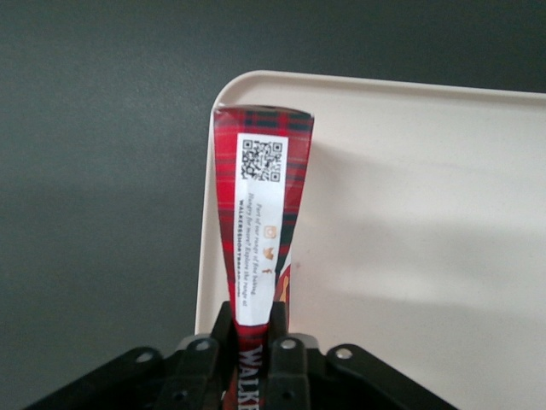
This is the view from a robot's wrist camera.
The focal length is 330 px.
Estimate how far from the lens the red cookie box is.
Approx. 118 mm.
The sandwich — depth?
Not in the image.
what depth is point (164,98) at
Approx. 234 mm.
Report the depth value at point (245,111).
Approx. 111 mm.
